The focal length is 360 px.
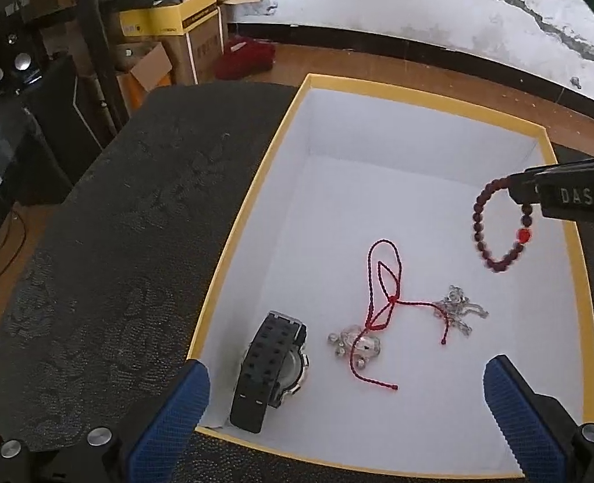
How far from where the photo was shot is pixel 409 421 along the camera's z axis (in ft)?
0.782

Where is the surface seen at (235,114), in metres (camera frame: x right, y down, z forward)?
(-0.086, -0.170, 0.457)

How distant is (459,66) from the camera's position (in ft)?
4.498

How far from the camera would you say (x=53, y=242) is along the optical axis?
0.344 meters

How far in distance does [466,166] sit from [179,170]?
32.2cm

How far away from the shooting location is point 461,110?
0.297 meters

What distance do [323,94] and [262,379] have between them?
261 mm

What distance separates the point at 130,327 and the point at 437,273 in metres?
0.285

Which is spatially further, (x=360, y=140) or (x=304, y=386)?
(x=360, y=140)

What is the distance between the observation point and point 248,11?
4.604 ft

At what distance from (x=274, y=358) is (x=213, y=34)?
138.1 cm

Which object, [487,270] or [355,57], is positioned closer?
[487,270]

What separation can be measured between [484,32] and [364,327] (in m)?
1.538

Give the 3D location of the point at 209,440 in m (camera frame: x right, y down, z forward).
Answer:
(-0.071, 0.149, 0.235)

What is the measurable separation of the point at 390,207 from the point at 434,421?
21.1cm

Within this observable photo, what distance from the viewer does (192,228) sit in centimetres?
34.8

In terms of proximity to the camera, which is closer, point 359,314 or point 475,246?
point 359,314

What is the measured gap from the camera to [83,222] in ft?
1.174

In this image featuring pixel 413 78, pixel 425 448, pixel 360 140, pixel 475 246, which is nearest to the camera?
pixel 425 448

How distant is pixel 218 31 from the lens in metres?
1.238

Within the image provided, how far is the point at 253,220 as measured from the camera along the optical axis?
243mm

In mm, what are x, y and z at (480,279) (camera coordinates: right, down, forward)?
(173, 34, 305)

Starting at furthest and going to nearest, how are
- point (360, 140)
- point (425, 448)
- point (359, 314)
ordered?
point (360, 140)
point (359, 314)
point (425, 448)
